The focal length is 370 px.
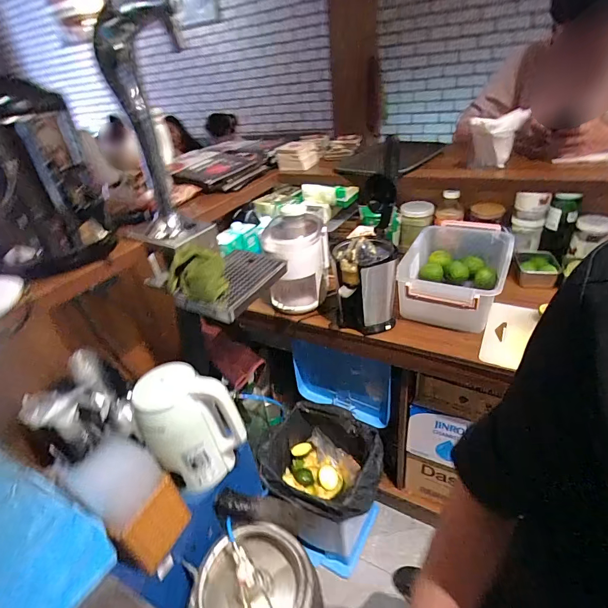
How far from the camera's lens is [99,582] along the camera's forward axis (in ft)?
1.830

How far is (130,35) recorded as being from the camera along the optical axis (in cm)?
63.5

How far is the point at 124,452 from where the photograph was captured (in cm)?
66.8

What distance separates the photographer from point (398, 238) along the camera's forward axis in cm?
120.4

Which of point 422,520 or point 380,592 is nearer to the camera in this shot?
point 380,592

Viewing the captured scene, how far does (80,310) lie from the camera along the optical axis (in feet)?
3.056

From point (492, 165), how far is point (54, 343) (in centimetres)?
117.2

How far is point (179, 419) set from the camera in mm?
724

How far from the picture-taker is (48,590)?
540 mm

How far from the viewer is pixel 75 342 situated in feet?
3.036

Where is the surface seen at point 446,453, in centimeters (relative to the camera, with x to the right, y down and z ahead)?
(42.3, 44.4, 108.2)

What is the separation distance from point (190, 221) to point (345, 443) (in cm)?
87.1

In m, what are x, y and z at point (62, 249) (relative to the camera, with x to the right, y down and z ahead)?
(-0.486, -0.109, 0.734)

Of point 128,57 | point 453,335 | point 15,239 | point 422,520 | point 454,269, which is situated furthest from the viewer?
point 422,520

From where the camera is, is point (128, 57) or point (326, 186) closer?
point (128, 57)

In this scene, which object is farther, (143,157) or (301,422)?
(301,422)

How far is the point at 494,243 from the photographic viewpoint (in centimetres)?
107.1

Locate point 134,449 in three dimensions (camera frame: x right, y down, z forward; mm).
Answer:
(-317, 273, 683)

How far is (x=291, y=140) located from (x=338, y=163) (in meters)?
0.176

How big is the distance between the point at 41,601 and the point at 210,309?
1.659 ft

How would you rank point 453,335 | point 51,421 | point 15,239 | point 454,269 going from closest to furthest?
point 15,239 < point 51,421 < point 453,335 < point 454,269

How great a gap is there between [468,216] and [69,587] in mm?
1268

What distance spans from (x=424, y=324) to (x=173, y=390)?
0.627 m
